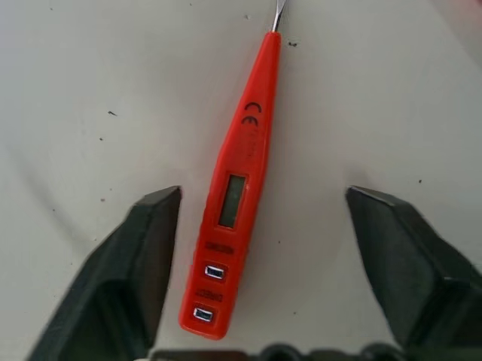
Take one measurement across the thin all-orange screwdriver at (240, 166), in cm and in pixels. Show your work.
Actual size ≈ 1.6 cm
Edges: (217, 161), (265, 173)
Apparent size = sqrt((265 - 217)^2 + (173 - 161)^2) = 49 px
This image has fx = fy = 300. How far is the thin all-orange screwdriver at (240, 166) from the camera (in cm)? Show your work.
Depth = focal length * actual size / apparent size = 300 * 1.6 / 49 = 9.8 cm
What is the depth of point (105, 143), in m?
0.107
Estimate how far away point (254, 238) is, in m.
0.099
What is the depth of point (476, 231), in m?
0.090
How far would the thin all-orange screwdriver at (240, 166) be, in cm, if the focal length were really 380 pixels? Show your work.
Depth = focal length * actual size / apparent size = 380 * 1.6 / 49 = 12.4 cm
